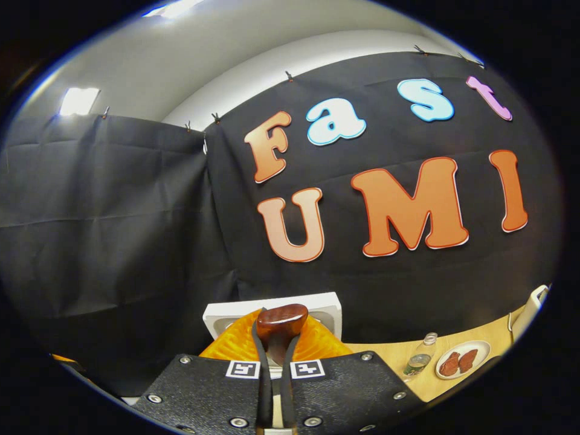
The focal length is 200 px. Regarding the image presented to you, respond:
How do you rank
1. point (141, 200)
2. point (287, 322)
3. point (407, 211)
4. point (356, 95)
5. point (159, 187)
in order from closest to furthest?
point (287, 322) < point (407, 211) < point (356, 95) < point (141, 200) < point (159, 187)

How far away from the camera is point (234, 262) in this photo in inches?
37.01

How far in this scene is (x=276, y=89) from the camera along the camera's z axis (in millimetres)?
768

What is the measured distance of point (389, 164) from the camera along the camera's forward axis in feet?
1.784

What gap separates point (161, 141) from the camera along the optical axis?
0.769 metres

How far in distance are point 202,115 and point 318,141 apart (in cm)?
91.9

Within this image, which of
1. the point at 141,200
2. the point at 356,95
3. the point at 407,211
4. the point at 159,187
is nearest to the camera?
the point at 407,211

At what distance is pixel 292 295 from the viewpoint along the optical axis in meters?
0.763

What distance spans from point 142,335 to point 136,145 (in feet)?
3.112

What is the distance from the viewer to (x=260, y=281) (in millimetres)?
868

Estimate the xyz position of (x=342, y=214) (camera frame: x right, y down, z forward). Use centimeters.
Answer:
(17.8, -1.3, 63.6)

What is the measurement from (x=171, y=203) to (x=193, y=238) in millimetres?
212

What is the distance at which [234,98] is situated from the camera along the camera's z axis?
3.055 ft

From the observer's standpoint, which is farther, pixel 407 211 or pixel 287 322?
pixel 407 211

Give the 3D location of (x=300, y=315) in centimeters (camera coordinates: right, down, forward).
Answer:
(0.7, 5.9, 9.3)

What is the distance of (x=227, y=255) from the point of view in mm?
957

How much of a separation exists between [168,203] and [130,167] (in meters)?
0.276

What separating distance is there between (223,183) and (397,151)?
32.07 inches

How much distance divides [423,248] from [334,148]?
48.2 centimetres

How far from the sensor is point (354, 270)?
61.8 cm

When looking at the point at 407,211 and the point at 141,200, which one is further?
the point at 141,200

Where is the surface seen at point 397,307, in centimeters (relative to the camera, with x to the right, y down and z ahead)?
(37.9, 34.2, 52.6)

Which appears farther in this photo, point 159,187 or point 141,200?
point 159,187
